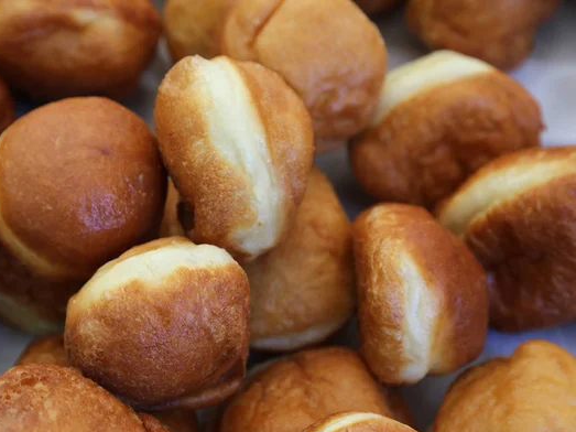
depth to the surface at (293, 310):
391 mm
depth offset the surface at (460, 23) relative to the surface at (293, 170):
108 mm
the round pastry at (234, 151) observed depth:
346 mm
